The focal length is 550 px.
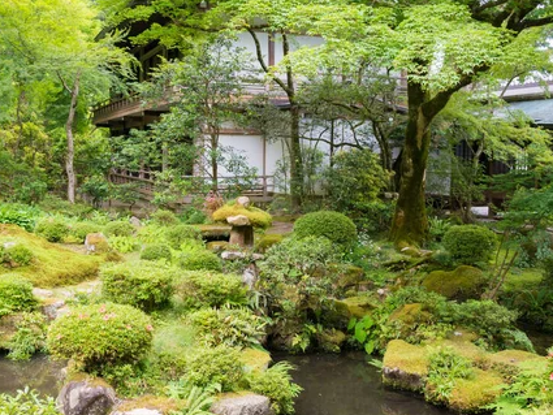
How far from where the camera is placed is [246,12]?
30.4ft

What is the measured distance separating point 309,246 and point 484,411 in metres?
3.10

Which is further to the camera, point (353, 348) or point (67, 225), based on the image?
point (67, 225)

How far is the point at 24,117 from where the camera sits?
65.2 feet

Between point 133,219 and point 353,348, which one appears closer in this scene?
point 353,348

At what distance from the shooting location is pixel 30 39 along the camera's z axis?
50.8 feet

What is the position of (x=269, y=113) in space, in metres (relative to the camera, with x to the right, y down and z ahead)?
(-0.19, -2.65, 15.54)

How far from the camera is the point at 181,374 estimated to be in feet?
20.9

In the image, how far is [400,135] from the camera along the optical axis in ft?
59.5

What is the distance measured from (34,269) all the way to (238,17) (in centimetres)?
631

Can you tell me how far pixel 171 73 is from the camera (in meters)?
14.8

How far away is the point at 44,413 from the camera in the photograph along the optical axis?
3.18 metres

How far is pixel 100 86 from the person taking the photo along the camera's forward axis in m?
17.0

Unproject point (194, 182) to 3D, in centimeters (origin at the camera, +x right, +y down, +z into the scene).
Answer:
(-227, -68, 1504)

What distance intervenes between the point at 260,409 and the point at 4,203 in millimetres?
11773

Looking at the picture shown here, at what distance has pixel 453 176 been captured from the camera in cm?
1580

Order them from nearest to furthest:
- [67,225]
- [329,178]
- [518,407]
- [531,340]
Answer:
[518,407]
[531,340]
[67,225]
[329,178]

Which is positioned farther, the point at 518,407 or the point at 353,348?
the point at 353,348

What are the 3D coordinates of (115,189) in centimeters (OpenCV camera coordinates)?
(-517, -58, 1728)

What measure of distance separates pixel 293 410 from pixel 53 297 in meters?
4.32

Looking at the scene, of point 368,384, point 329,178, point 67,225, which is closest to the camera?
point 368,384

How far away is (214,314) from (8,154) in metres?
13.2

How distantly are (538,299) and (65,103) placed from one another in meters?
21.1
